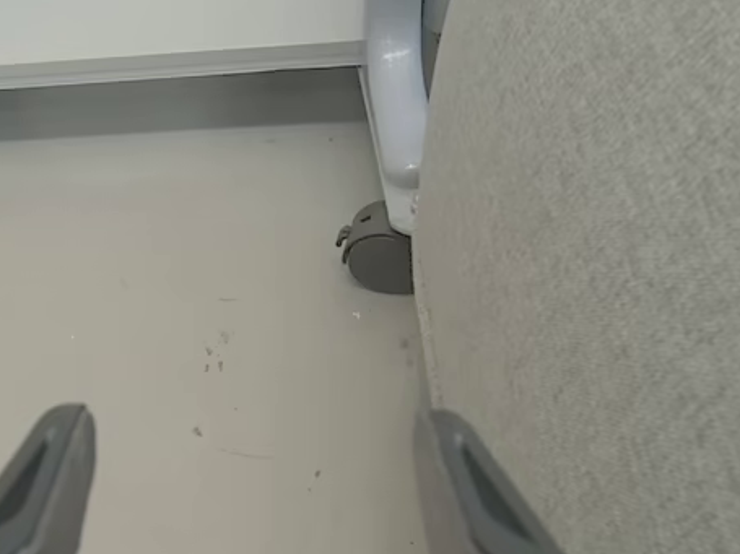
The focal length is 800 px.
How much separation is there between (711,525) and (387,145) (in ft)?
1.438

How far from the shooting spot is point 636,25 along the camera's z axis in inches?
7.80

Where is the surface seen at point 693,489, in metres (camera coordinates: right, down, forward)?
(0.053, 0.036, 0.140)

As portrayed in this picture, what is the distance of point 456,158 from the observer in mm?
310

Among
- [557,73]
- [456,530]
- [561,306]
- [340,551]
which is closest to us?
[456,530]

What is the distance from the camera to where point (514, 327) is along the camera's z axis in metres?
0.224

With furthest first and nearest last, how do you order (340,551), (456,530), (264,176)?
1. (264,176)
2. (340,551)
3. (456,530)

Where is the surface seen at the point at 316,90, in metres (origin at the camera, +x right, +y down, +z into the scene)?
(-0.049, -0.162, 0.719)

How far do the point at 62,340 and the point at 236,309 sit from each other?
0.119 m

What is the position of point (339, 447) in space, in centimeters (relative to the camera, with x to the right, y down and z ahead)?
(-1.8, 9.9, 45.9)

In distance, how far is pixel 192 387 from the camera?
1.590 ft

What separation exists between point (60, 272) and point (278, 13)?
25.1 centimetres

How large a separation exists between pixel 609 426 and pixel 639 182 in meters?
0.050

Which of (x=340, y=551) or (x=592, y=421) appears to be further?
(x=340, y=551)

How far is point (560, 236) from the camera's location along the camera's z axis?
0.202 metres

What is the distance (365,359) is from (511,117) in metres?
0.279

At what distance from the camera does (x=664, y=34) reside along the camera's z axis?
18.9 cm

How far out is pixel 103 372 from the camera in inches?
19.24

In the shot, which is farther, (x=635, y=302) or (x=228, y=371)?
(x=228, y=371)

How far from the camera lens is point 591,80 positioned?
208mm

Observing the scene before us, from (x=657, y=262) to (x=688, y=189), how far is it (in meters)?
0.014

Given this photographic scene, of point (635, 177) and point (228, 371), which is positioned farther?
point (228, 371)

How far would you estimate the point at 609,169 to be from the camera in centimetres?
18.8
